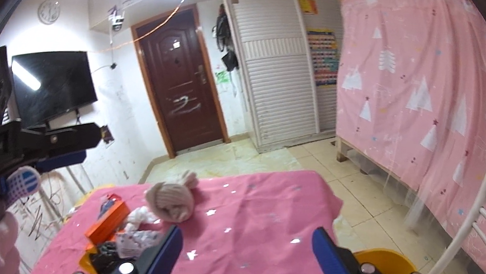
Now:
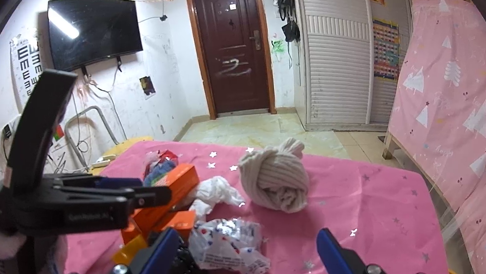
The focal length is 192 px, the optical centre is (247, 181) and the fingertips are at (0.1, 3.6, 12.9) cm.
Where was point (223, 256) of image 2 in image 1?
[131, 249]
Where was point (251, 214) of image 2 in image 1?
[162, 227]
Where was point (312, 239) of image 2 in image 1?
[196, 238]
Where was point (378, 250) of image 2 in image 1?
[246, 241]
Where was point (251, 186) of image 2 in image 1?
[153, 208]
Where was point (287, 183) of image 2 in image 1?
[171, 202]
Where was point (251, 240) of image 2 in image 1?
[153, 242]
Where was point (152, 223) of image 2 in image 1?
[102, 240]
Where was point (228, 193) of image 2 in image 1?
[146, 216]
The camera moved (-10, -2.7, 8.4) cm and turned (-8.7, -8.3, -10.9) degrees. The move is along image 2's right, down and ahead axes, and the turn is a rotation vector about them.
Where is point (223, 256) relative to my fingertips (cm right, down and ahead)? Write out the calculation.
Same point in image 1: (131, 249)
Lens distortion: too large to triangulate
Estimated depth ≈ 12.6 cm
Right of the camera ≈ -1.6 cm
Down from the camera ≈ 5.3 cm
Offset = (right, down, depth) − fingertips = (-1.6, 5.3, 12.6) − (0.1, 3.6, 12.9) = (-1.7, 1.7, -0.3) cm
Would the fingertips close on that exact spot? maybe
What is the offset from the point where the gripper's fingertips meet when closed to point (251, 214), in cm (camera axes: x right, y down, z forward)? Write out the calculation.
Same point in image 1: (162, 227)
Lens distortion: too large to triangulate
Estimated depth ≈ 20.1 cm
Right of the camera = (x − centre x) × depth ÷ focal length = (251 − 247) × 20.1 ÷ 192 = 0.4 cm
Down from the camera = (y − centre y) × depth ÷ focal length = (214 − 181) × 20.1 ÷ 192 = 3.5 cm
Offset = (right, down, depth) − fingertips = (0.4, 3.5, 20.1) − (0.1, 3.6, 12.9) = (0.3, -0.1, 7.2) cm
Would the fingertips close on that exact spot? no
